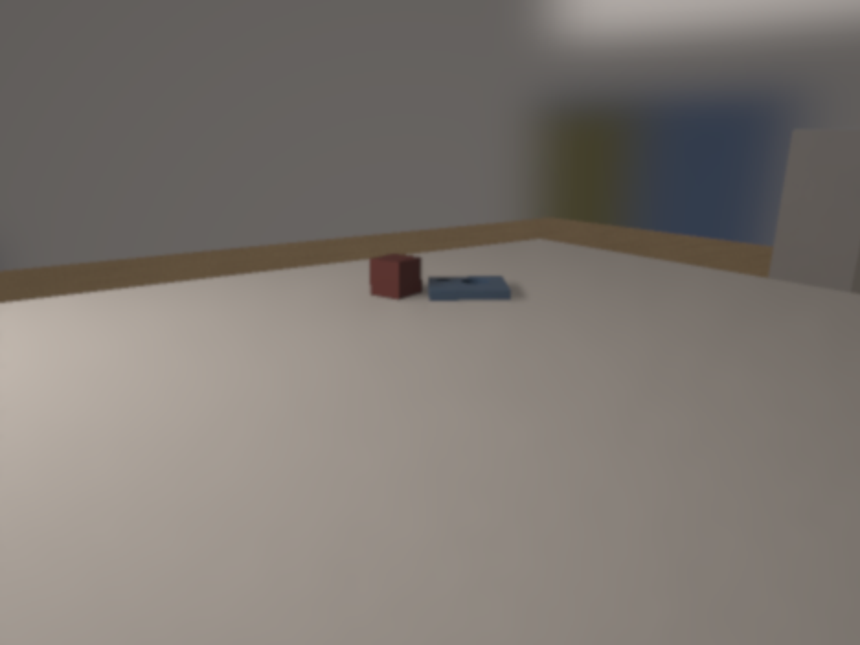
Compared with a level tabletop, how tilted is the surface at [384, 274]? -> 90°.
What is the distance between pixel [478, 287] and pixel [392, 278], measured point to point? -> 3.7 inches.
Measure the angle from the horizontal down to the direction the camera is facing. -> 16°.
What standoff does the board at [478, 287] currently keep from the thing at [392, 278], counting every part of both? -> 0.3 inches.
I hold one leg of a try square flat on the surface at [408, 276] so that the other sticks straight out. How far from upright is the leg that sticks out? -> 90°.
